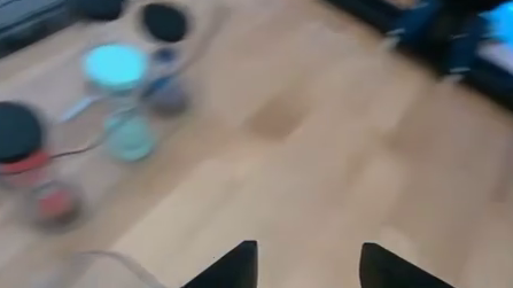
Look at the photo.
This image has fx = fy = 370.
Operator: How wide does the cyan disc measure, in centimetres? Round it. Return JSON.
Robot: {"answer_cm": 4}
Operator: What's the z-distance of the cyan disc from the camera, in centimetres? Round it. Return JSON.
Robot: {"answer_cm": 29}
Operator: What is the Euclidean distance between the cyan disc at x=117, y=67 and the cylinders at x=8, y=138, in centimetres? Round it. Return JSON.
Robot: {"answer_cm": 10}
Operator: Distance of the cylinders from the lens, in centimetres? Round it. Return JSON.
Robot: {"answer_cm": 23}
